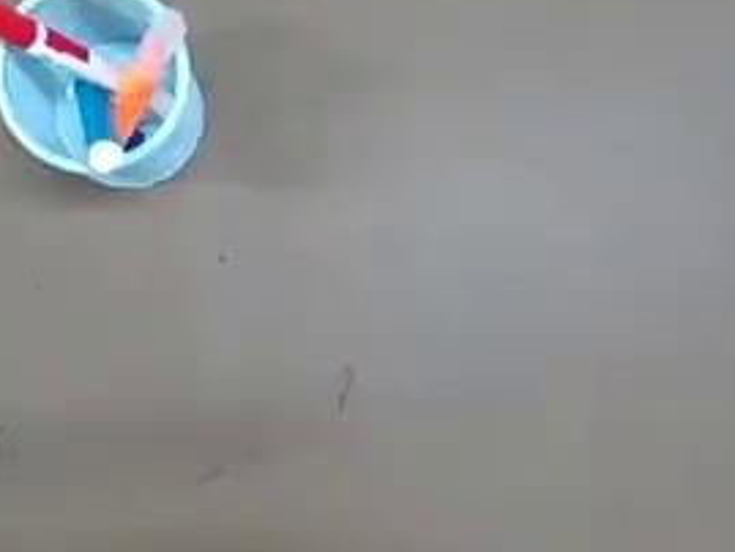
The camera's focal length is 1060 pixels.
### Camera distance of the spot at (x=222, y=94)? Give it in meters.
0.591 meters

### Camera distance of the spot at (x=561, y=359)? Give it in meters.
0.591 meters

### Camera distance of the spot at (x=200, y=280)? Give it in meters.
0.589 meters

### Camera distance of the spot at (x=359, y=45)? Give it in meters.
0.593 meters

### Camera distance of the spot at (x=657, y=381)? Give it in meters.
0.592 meters

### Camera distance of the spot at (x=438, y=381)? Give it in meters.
0.590 meters

